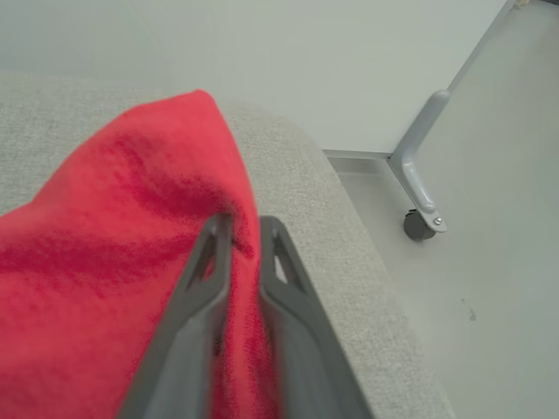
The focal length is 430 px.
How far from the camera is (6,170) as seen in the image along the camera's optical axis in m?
0.228

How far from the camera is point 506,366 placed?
2.826ft

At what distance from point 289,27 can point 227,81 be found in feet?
0.406

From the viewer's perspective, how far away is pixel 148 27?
0.567 metres

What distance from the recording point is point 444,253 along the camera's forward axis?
101.0cm

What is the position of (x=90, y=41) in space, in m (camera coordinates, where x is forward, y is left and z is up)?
(0.554, 0.257, 0.230)

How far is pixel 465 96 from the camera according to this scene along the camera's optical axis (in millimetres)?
1576

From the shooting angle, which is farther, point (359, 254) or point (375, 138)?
point (375, 138)

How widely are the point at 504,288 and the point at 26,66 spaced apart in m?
1.010

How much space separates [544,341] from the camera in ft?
3.049

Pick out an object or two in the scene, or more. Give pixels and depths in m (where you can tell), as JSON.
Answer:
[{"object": "garment", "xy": [18, 334]}, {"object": "wheeled partition leg", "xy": [415, 176], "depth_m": 0.956}]

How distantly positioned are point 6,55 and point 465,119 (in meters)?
1.358

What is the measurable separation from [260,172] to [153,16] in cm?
37.5

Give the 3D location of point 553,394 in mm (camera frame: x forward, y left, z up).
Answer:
(853, -500, -338)

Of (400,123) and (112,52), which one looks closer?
(112,52)

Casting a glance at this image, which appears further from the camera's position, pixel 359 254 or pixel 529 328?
pixel 529 328

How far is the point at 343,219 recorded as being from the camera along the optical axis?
321 mm

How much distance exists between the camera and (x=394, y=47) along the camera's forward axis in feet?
2.391
